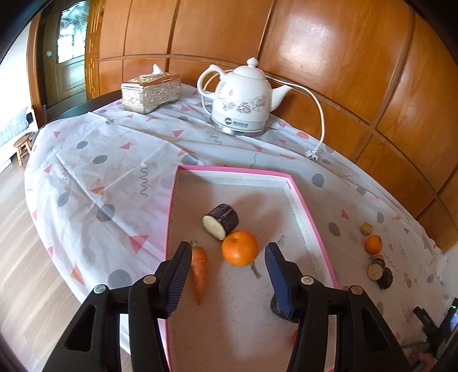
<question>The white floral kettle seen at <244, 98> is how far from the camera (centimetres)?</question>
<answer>Approximately 34.5 centimetres.</answer>
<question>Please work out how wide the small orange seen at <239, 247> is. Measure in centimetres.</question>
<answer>Approximately 3.8 centimetres.</answer>
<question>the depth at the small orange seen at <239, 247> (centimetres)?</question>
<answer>Approximately 17.4 centimetres.</answer>
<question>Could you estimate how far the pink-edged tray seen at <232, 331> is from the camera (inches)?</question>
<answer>Approximately 5.5 inches.</answer>
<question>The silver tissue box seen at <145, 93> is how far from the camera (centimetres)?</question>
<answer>Approximately 38.1 centimetres.</answer>
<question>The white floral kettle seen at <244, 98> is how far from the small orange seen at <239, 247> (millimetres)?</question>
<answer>Approximately 322 millimetres.</answer>
